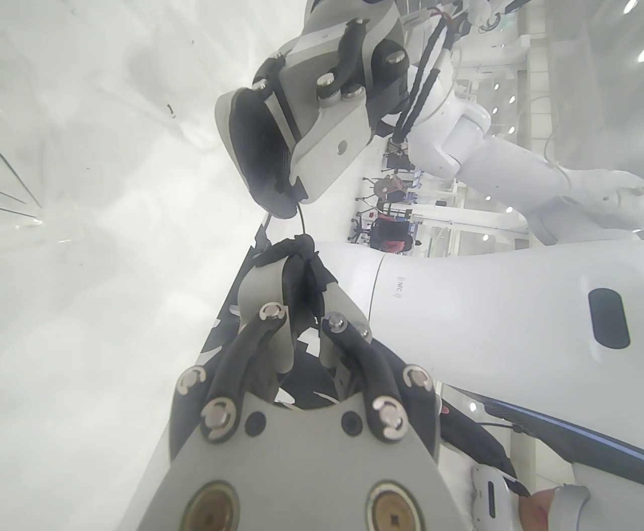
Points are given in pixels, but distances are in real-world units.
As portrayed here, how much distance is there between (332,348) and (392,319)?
31.2cm

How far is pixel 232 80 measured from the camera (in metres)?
0.290

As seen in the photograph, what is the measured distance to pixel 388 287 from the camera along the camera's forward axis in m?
0.380

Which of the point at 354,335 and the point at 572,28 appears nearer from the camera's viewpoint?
the point at 354,335

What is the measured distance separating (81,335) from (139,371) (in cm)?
8.4

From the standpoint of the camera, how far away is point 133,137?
0.673 feet

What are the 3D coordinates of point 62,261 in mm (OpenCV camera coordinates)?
(-198, -2, 180)

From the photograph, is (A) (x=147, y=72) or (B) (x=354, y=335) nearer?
(B) (x=354, y=335)

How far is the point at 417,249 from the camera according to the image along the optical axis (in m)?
4.336

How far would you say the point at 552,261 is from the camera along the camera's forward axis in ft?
1.031

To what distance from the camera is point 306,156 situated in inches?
3.65

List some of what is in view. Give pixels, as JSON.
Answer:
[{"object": "zip tie", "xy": [303, 220]}]

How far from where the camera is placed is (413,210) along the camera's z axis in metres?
4.139

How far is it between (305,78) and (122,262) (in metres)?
0.229

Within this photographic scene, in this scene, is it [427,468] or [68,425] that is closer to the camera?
[427,468]

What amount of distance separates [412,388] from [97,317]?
0.270m

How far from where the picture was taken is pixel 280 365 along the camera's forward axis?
98 mm

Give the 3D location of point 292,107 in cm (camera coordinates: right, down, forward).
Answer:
(-1.0, -9.1, 13.0)
